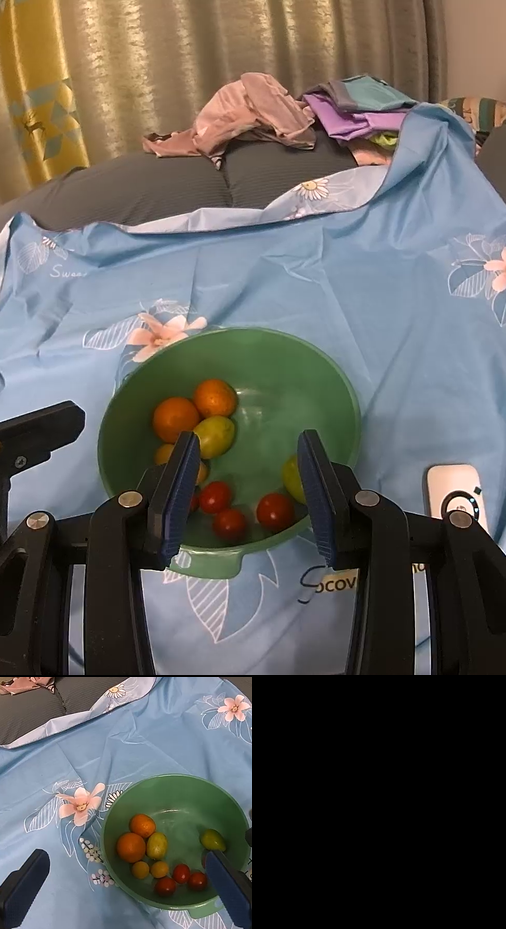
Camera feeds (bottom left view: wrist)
With the gripper opened to 5 centimeters, will the yellow-green fruit at (156, 845) fit between the fingers? Return a boolean. -> True
Estimate how far the green bowl at (178, 787) lies from the blue flowered cloth at (68, 757) in the physical scene. -> Roughly 30.1 centimeters.
Depth to the yellow-green fruit at (156, 845), please. -> Roughly 26.9 centimeters.
